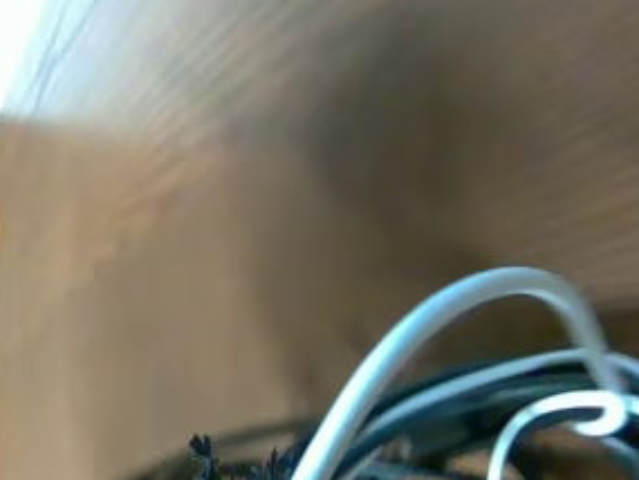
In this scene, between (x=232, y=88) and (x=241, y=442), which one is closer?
(x=241, y=442)

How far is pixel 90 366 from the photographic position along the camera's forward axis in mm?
514

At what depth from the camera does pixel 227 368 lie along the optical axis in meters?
0.34

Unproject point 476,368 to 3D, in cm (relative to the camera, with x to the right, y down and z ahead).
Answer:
(4.0, 3.4, 19.3)

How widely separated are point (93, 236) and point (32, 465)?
0.27 metres

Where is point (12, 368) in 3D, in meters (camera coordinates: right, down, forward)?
(-0.340, 0.142, 0.765)

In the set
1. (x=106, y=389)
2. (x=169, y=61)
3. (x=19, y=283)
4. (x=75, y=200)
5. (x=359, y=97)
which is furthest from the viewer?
(x=19, y=283)

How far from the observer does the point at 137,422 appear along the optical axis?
427 millimetres

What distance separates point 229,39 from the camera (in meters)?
0.36

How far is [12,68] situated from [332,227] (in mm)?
747

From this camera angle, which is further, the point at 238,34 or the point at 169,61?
the point at 169,61

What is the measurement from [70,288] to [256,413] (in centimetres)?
32.2

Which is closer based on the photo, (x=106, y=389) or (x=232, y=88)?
(x=232, y=88)

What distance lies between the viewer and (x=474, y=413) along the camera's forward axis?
0.18 meters

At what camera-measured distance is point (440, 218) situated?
0.741ft

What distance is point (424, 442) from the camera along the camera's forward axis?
19.8 cm

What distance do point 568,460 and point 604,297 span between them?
41 mm

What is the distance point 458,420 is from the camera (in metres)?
0.19

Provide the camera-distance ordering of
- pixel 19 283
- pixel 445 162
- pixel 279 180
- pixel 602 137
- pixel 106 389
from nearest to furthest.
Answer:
pixel 602 137 < pixel 445 162 < pixel 279 180 < pixel 106 389 < pixel 19 283

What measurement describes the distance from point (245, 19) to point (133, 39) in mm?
167

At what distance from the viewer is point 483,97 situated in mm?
215

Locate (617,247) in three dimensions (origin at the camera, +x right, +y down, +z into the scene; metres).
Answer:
(0.068, 0.002, 0.177)

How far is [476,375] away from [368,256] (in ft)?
0.26
